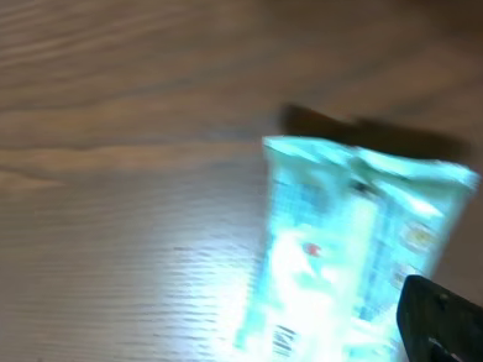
[INFO] sideways move to the green packet at x=367, y=205: 7.6 centimeters right
